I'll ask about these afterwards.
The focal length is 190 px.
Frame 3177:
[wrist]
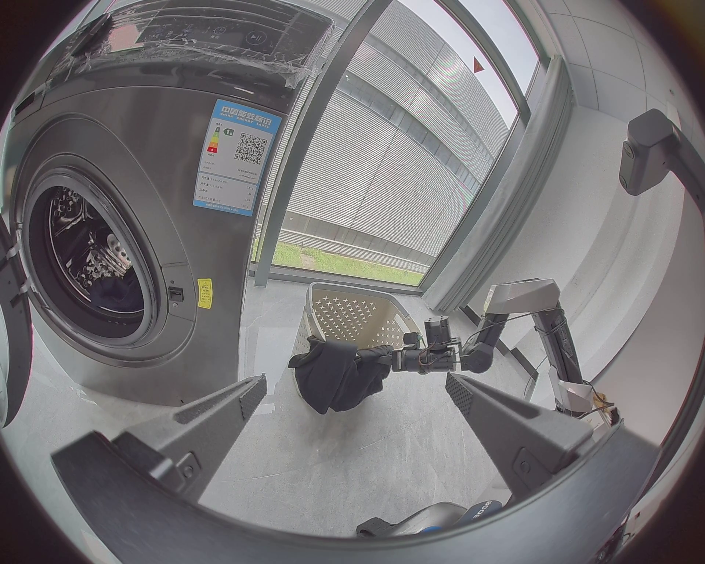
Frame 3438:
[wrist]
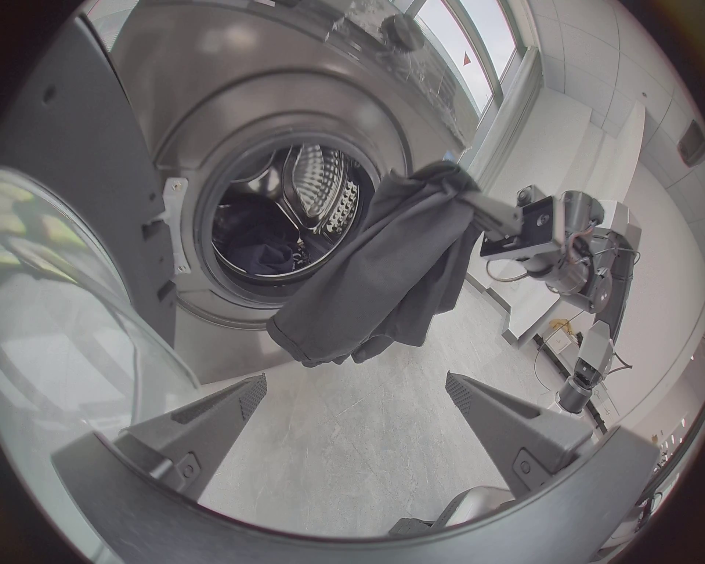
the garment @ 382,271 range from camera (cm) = 15
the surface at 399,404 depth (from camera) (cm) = 61
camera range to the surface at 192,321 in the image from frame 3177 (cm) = 24
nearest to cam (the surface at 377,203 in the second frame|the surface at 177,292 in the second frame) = surface at 377,203 in the second frame
